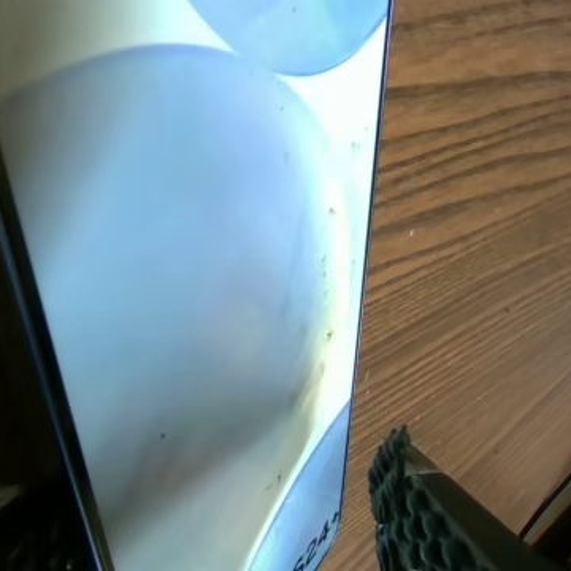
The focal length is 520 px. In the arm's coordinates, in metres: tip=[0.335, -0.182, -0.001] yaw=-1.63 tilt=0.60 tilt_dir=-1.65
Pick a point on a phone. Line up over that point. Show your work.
Phone: at (170, 118)
Where the gripper would land: (209, 458)
Error right in the image ≈ -0.006 m
Error up in the image ≈ 0.062 m
Image right, in the arm's axes = (cos(yaw), sin(yaw)) = (cos(-1.63), sin(-1.63)) = (-0.059, -0.998)
Image up, in the arm's axes = (-sin(yaw), cos(yaw)) = (0.998, -0.059)
Move = error right × image right + error up × image up = -0.006 × (-0.059, -0.998) + 0.062 × (0.998, -0.059) = (0.062, 0.002) m
New position = tip + move = (0.335, -0.182) + (0.062, 0.002) = (0.397, -0.180) m
Distance to move = √(0.062² + 0.002²) = 0.062 m
Lined up before moving (within 0.02 m)? 0.062 ≥ 0.02, so no
